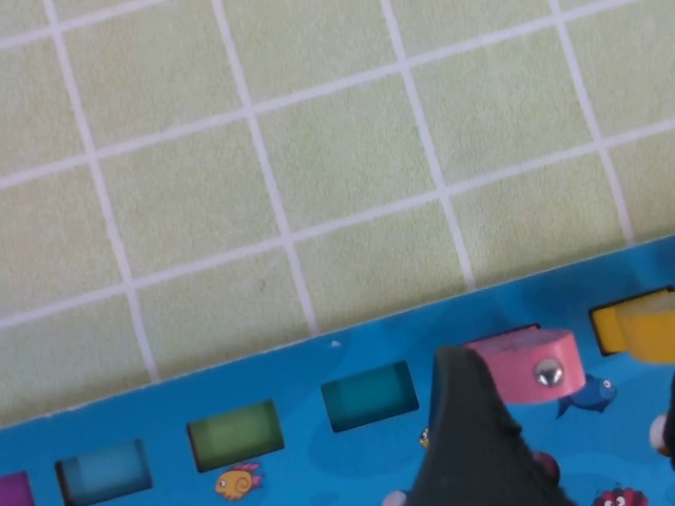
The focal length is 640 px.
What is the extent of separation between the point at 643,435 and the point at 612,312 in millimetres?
35

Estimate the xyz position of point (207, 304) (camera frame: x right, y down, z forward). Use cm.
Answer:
(-4.0, 1.3, 19.5)

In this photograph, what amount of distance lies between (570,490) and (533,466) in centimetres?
11.8

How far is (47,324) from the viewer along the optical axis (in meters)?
0.197

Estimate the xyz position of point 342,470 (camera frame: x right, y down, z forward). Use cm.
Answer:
(0.1, 5.8, 17.7)

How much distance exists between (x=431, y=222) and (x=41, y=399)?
129 millimetres

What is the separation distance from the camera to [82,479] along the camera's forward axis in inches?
7.13

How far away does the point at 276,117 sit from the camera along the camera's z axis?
0.201m

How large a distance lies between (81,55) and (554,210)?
0.507 ft

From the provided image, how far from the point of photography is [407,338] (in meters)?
0.179

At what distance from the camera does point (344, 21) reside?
20.3cm

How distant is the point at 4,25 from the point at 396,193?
5.33 inches

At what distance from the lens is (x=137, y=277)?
0.198m

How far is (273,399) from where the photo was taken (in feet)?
0.586

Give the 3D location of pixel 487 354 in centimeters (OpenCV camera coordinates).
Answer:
(3.5, 2.3, 15.3)

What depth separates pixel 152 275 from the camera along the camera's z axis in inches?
7.77

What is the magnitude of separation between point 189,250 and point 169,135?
37 millimetres

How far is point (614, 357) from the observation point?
178 mm
